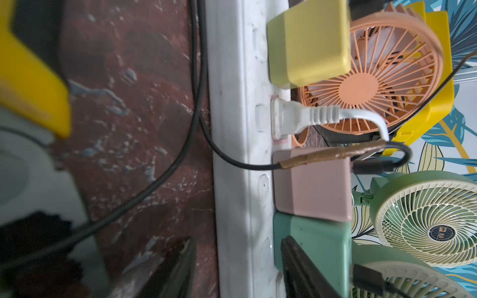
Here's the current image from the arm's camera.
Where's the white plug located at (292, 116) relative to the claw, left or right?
right
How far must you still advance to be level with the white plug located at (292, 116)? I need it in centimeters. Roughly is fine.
5
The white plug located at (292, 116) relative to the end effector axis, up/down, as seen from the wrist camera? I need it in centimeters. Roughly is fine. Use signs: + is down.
-6
